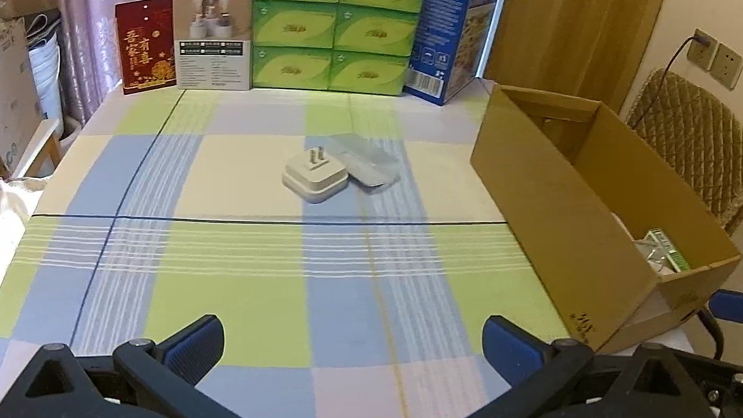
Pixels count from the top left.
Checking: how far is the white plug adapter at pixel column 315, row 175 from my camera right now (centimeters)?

The depth is 45.2 centimeters.

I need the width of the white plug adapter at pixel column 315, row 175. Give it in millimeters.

That'd be about 68 millimeters.

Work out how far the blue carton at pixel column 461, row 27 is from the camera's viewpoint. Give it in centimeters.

Roughly 58.6 centimeters from the viewpoint.

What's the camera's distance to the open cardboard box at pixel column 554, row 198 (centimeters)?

I'd estimate 38.1 centimeters.

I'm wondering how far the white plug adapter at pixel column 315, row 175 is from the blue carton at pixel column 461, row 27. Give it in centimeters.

Approximately 37.2 centimeters.

